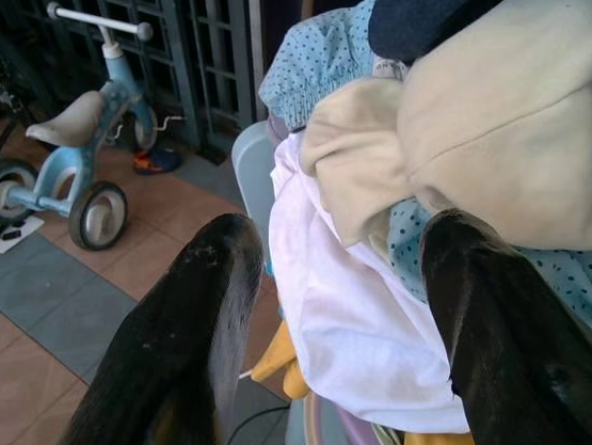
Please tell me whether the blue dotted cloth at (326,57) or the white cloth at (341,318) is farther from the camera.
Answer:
the blue dotted cloth
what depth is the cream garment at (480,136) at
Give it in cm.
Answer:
13.5 cm
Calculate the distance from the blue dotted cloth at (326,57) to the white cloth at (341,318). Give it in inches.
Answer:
6.6 in
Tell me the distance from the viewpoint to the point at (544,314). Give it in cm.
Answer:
6.2 cm
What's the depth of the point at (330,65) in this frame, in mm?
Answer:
279 mm
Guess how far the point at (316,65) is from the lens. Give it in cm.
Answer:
28.3 cm
